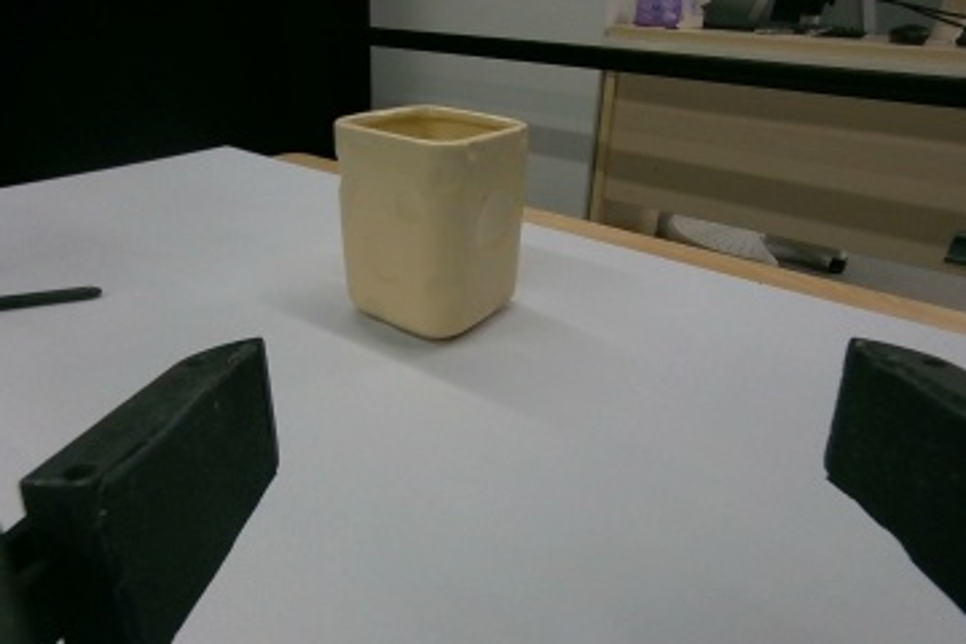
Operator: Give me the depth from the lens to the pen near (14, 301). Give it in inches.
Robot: Close to 13.1in.
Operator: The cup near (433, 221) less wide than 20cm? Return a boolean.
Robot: True
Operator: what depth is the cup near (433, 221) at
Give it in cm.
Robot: The cup near (433, 221) sits about 27.9cm away.
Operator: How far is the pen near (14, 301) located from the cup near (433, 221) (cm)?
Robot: About 25.6cm apart.
